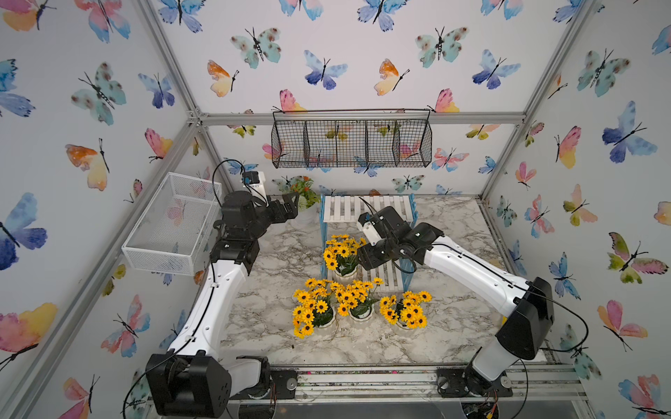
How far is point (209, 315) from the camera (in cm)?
44.4
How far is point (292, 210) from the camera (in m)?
0.676
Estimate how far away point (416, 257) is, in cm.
56.4
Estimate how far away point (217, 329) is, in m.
0.444
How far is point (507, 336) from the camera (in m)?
0.471
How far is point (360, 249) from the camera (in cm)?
71.7
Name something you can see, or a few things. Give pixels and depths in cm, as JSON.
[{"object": "aluminium base rail", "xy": [370, 382], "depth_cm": 76.3}]
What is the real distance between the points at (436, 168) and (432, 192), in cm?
14.2
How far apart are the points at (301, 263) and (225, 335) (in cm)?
34.1
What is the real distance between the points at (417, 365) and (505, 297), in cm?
46.7
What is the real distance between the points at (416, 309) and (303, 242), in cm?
53.1
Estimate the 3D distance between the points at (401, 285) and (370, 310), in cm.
17.0
